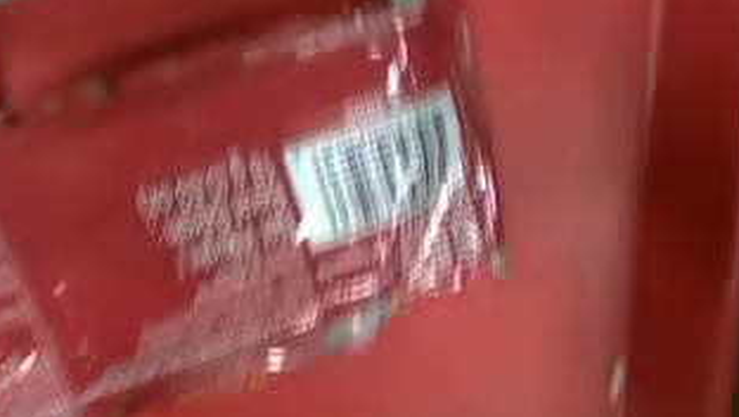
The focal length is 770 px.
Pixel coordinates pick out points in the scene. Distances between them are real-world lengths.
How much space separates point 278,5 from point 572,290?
8.1cm

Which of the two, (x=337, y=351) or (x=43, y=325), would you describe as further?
(x=337, y=351)

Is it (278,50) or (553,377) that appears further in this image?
(553,377)

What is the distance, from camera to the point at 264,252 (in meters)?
0.126

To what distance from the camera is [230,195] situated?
12.3 centimetres

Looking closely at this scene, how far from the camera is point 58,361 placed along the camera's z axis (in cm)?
11.7

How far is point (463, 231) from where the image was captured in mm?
140

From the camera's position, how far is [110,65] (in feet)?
0.424

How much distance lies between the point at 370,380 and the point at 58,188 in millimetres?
70

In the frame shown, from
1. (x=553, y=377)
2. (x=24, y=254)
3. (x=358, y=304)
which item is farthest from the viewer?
(x=553, y=377)

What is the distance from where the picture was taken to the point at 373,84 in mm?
129

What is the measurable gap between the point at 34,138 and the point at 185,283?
32 millimetres

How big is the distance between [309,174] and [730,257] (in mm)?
84

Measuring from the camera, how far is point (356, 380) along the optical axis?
0.491 feet

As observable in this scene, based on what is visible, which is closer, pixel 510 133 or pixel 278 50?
pixel 278 50

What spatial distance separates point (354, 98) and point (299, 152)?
0.013 m

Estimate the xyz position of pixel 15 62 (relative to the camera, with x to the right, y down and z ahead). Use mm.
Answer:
(-58, -24, 125)

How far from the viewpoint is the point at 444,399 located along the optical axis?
0.156 metres

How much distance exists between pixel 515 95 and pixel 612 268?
1.67 inches

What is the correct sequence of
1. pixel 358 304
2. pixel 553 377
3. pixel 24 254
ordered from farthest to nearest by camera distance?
pixel 553 377 → pixel 358 304 → pixel 24 254

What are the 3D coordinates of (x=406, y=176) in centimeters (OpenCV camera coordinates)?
(0.6, -0.5, 13.3)

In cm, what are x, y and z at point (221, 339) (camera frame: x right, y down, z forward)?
(-2.5, 2.2, 12.6)

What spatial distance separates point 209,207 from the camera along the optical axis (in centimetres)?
12.2
